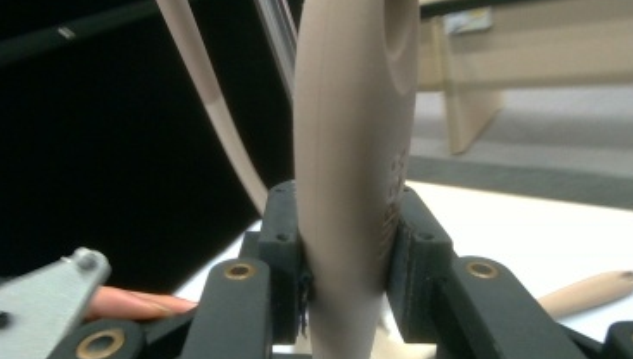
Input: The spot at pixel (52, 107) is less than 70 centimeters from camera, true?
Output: no
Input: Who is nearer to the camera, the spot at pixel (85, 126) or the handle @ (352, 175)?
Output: The handle @ (352, 175) is the nearer one.
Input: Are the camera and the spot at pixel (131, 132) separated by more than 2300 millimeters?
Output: no
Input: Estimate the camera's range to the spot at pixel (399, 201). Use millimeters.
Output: Close to 86 millimeters.
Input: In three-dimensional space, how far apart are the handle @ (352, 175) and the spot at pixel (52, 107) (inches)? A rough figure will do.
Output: Somewhere around 45 inches.
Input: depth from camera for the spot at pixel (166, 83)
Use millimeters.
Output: Somewhere near 1164 millimeters.
